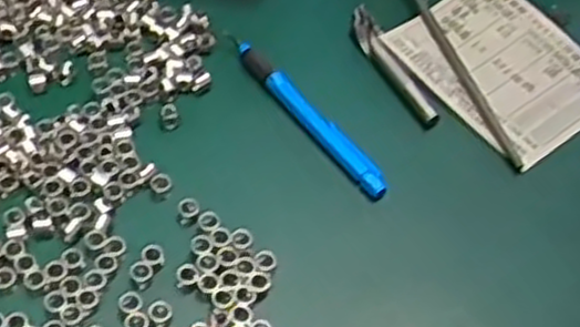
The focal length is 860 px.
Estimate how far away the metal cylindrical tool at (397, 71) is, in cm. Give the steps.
Opposite edges: (352, 14), (432, 127)
Real size parallel to the image plane ≈ 7.6 cm
Size in the image = √((432 - 352)² + (127 - 14)²) = 138 px
Depth = focal length · real size / size in the image = 860 · 7.6 / 138 = 47.4 cm
